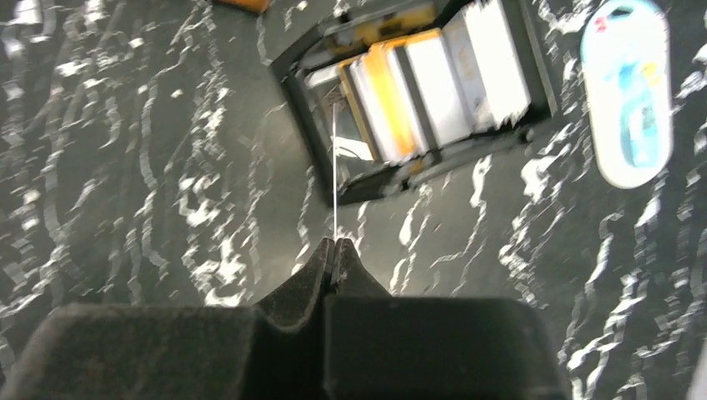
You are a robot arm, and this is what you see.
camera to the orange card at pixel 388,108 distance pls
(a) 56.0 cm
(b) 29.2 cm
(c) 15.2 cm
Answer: b
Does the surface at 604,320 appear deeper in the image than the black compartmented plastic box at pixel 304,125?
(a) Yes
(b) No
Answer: a
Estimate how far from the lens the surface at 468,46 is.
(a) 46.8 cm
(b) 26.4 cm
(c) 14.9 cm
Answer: b
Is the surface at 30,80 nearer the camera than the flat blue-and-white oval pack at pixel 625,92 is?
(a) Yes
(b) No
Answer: a
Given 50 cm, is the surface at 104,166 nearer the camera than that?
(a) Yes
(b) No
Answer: a
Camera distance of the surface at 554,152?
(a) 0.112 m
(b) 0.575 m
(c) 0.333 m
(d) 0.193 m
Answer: c
